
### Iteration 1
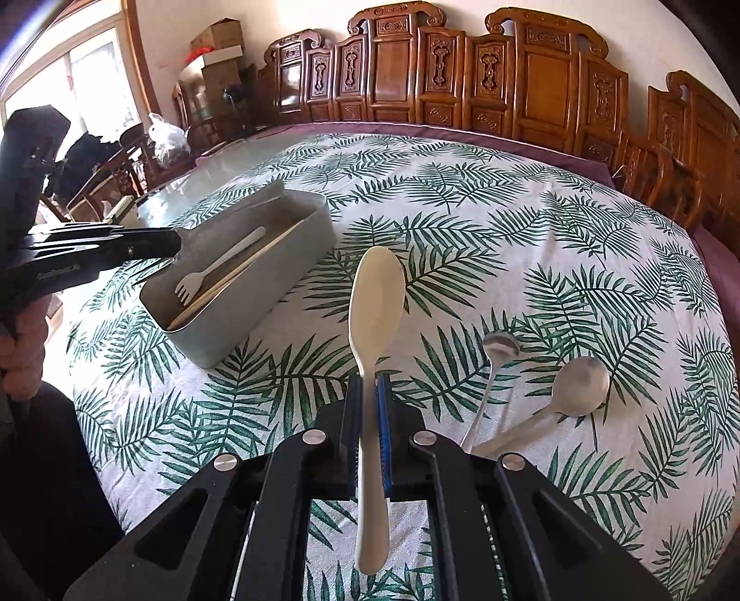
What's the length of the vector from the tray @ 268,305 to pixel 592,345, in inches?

11.5

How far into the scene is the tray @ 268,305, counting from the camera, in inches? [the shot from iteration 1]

9.9


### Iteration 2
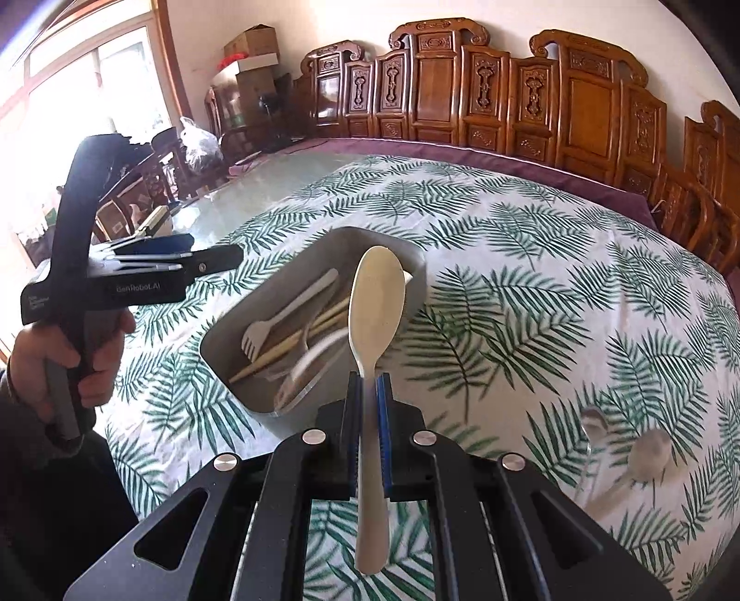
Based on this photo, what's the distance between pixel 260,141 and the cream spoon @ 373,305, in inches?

73.8

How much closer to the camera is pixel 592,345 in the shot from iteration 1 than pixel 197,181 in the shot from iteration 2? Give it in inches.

46.8


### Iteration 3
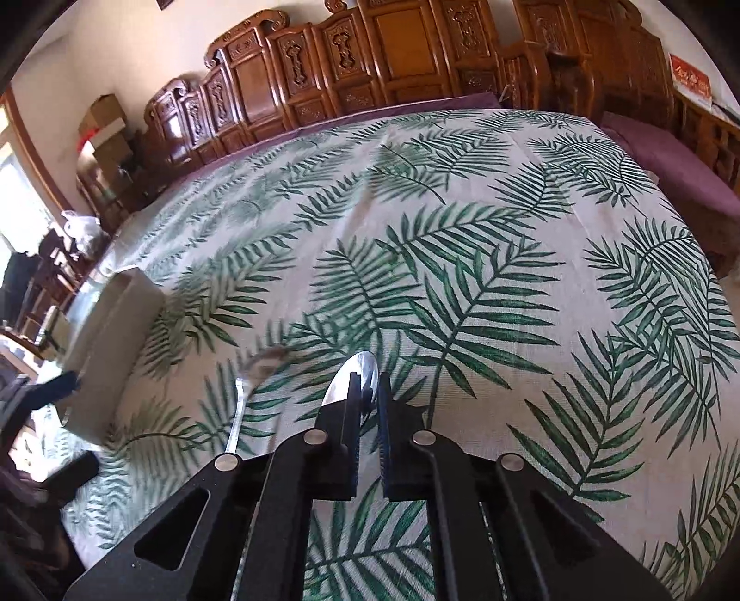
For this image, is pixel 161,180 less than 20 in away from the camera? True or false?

False.

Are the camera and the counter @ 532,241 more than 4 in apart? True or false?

True.

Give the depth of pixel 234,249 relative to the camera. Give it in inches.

11.1

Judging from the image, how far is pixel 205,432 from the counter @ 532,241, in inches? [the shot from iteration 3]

10.5

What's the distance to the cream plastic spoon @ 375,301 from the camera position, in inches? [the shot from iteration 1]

5.7


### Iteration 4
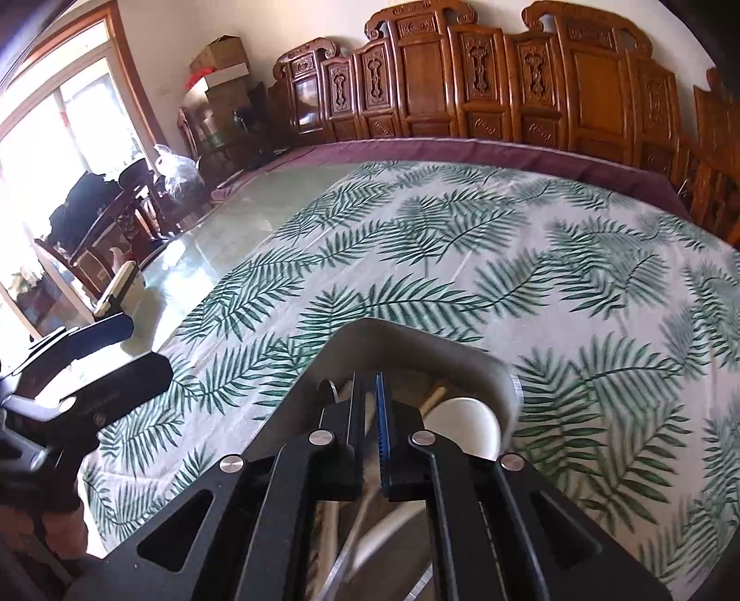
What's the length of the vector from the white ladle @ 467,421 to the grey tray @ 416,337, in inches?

2.4

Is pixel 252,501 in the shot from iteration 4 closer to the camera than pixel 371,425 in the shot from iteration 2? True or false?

True.

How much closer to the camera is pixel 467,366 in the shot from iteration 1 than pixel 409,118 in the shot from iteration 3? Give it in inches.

8.2

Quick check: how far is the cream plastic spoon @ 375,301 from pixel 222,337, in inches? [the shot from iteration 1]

5.7

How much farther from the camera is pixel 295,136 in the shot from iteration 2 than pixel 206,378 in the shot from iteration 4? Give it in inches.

54.1

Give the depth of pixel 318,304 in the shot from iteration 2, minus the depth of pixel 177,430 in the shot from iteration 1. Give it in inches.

4.8

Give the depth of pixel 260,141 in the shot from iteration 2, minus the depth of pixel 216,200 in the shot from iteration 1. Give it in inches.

40.4

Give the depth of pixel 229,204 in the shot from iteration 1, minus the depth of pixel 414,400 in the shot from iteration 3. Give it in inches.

12.0

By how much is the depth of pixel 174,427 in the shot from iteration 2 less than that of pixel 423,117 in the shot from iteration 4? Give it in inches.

30.0

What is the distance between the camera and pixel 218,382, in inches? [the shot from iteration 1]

8.3

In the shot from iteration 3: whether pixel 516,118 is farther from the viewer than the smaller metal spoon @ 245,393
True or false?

True.

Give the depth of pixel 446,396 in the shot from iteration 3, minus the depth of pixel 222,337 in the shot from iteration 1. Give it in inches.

-3.1

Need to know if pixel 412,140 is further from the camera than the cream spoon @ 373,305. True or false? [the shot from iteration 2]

True.

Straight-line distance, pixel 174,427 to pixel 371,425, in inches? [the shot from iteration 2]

9.1

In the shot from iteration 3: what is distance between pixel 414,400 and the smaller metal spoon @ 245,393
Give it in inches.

4.2

